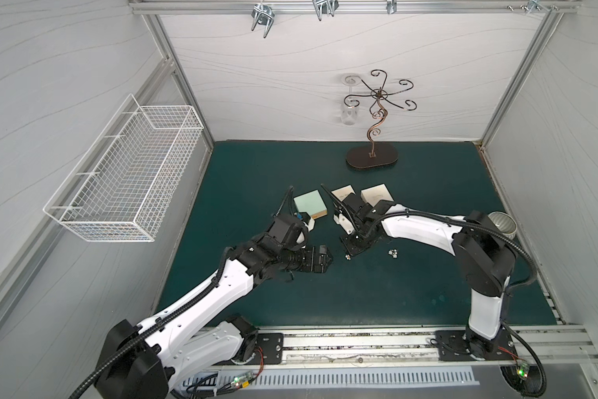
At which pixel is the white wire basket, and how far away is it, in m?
(158, 146), 0.782 m
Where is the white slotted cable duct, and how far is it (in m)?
(455, 377), 0.717 m
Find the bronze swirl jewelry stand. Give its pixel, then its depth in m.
(380, 105), 0.988 m
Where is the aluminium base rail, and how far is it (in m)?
(529, 346), 0.727 m
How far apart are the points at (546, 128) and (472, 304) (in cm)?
64.9
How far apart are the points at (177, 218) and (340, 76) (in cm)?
75.5
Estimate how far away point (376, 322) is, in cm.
80.0
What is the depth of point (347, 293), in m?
0.848
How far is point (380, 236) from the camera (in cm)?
66.5
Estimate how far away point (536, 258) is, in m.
0.971
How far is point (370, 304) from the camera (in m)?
0.827
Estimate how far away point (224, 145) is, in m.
1.238
